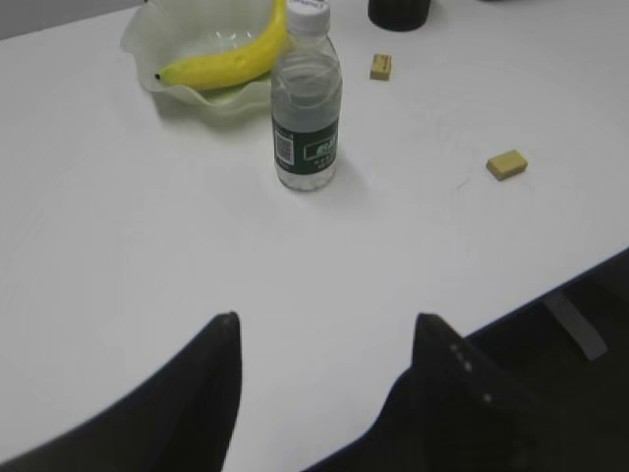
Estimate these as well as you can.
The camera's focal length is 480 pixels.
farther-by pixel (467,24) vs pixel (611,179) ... 15.4 cm
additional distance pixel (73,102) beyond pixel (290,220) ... 9.3 cm
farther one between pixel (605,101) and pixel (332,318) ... Pixel (605,101)
